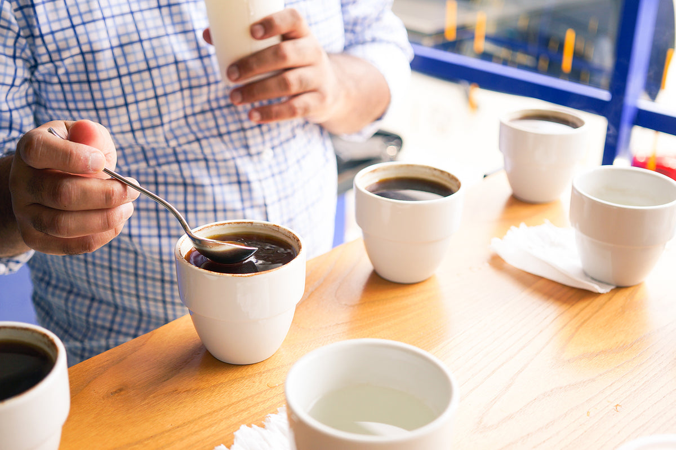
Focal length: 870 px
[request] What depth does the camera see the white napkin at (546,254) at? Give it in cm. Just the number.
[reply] 71.5
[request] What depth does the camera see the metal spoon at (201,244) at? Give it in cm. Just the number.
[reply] 59.1
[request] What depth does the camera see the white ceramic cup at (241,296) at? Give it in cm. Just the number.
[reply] 56.8
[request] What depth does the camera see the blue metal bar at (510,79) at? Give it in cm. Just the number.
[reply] 112.5
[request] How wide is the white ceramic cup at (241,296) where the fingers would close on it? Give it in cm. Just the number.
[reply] 9.5
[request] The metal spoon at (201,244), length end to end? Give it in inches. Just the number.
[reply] 6.3
